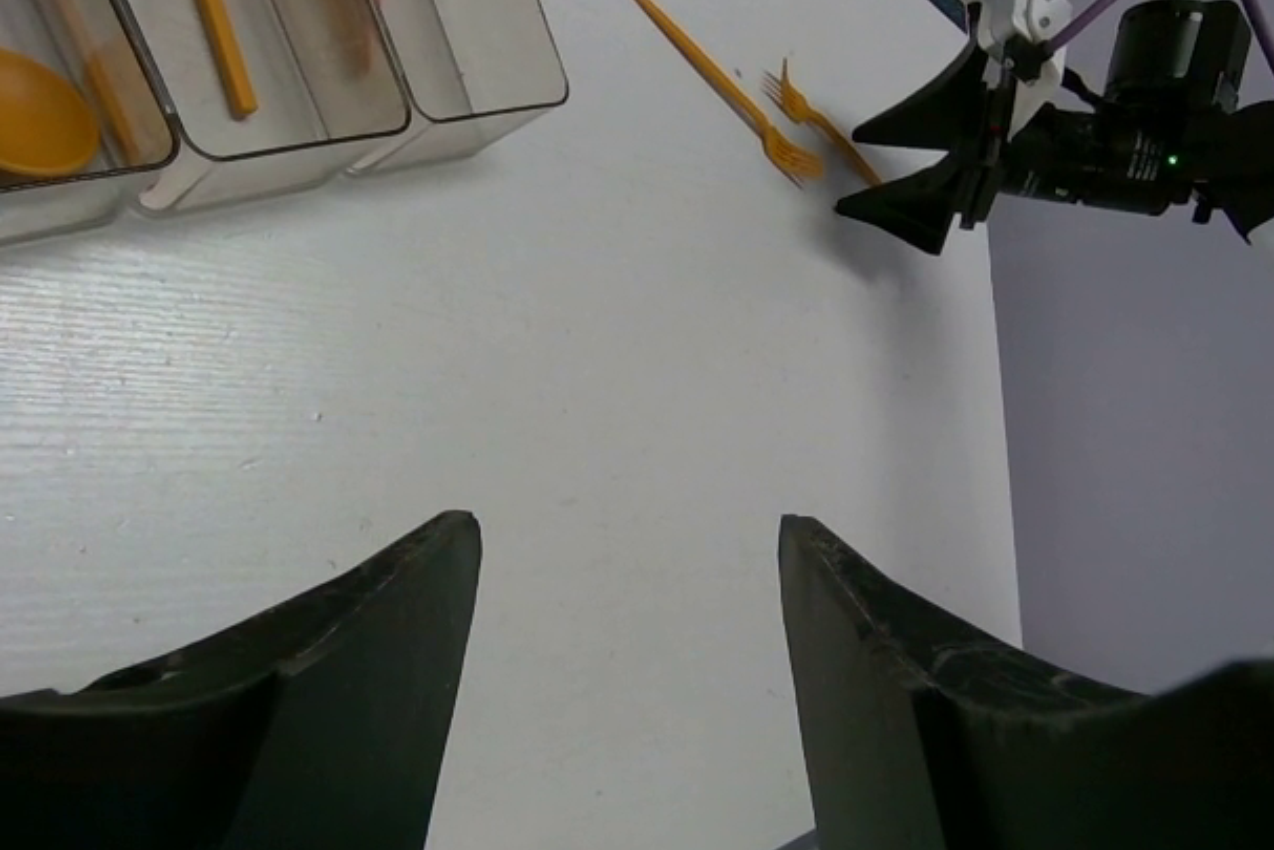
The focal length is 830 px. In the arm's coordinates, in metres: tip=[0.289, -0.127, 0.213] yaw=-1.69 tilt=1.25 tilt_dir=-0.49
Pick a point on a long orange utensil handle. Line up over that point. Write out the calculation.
Long orange utensil handle: at (213, 11)
Spot straight below the gripper: (219, 567)
Gap right in the image ≈ -0.028 m
Gap up in the image ≈ 0.195 m
Image right, in the arm's axes = (cos(yaw), sin(yaw)) = (cos(-1.69), sin(-1.69)) = (-0.119, -0.993)
Image up, in the arm's axes = (-sin(yaw), cos(yaw)) = (0.993, -0.119)
Move = gap right × image right + gap up × image up = -0.028 × (-0.119, -0.993) + 0.195 × (0.993, -0.119) = (0.197, 0.005) m
Target = tip + move = (0.289, -0.127) + (0.197, 0.005) = (0.486, -0.122) m
Distance to move = √(0.197² + 0.005²) = 0.197 m
Already lined up (within 0.02 m)? 0.197 ≥ 0.02, so no
